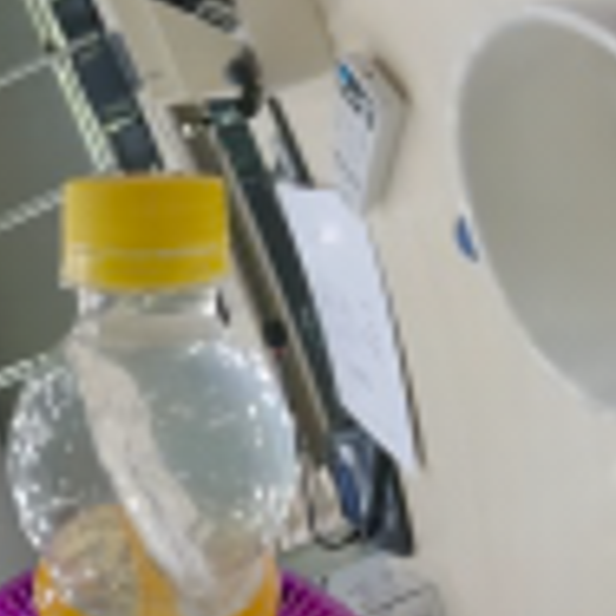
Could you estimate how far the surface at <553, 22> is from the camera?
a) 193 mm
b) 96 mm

b) 96 mm

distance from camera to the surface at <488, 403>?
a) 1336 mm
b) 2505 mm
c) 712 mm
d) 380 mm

d) 380 mm

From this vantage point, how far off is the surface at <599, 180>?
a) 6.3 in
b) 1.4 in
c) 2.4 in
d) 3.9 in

a) 6.3 in

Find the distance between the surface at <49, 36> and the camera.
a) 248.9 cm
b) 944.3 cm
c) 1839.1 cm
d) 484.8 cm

d) 484.8 cm

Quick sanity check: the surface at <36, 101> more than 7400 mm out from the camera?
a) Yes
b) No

b) No

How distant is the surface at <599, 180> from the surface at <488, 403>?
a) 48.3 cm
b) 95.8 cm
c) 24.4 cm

c) 24.4 cm

